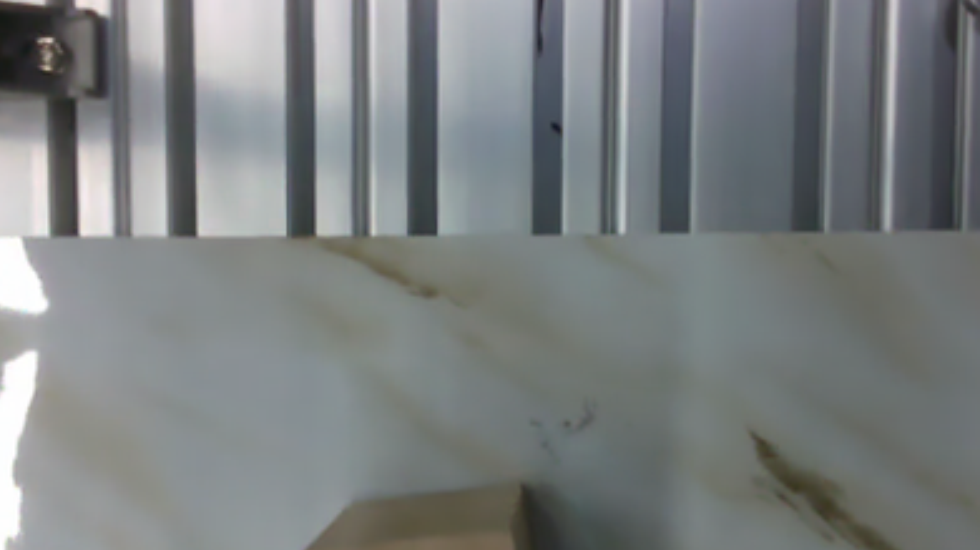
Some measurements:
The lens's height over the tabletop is 36.0 centimeters.
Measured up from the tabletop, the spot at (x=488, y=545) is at 5.9 centimeters.
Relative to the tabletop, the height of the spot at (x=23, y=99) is 0.0 centimeters.
